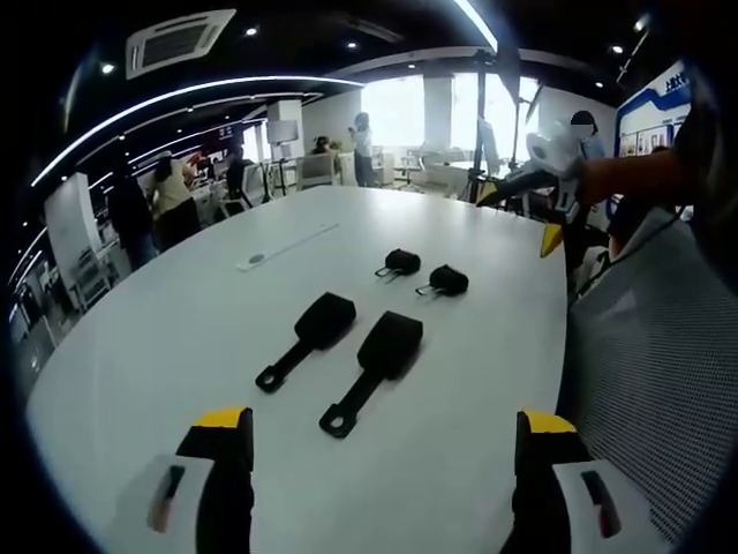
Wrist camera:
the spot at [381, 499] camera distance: 0.144 m
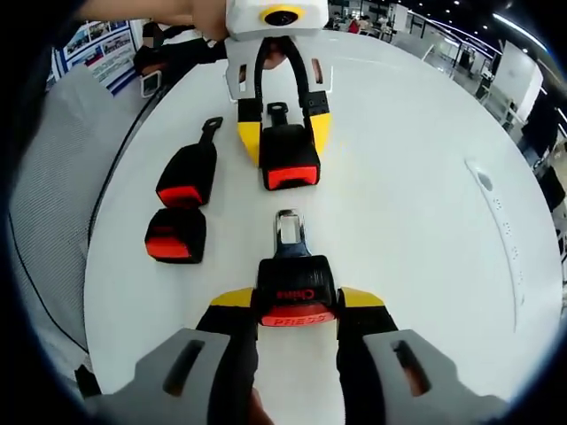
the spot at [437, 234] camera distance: 0.149 m
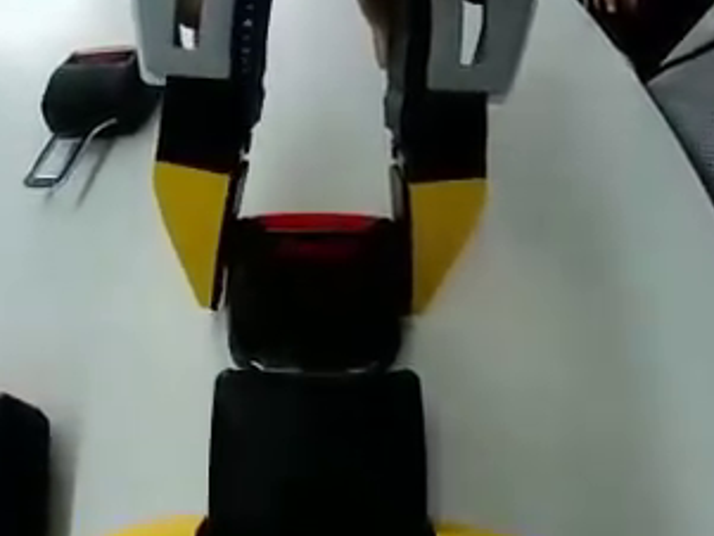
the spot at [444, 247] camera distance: 0.141 m
